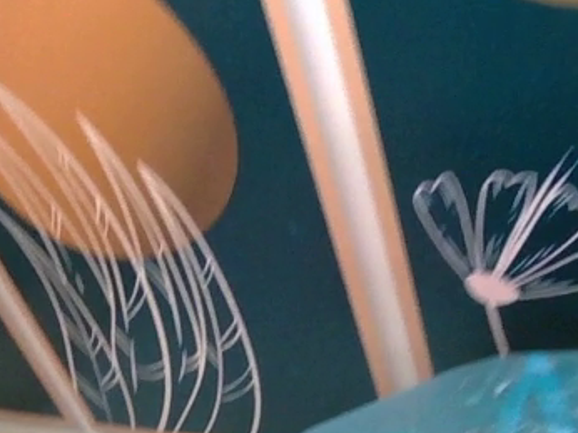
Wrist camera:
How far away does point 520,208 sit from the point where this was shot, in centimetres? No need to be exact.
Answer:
Somewhere near 35 cm.
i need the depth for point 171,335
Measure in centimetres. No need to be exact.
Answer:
The camera is 51 cm from point 171,335.
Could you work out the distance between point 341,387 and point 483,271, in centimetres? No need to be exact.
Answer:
Estimated: 15 cm.
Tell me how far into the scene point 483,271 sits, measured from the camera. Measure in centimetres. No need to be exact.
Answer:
Approximately 38 cm.
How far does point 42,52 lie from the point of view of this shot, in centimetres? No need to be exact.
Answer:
Somewhere near 41 cm.
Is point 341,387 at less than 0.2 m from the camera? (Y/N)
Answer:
N
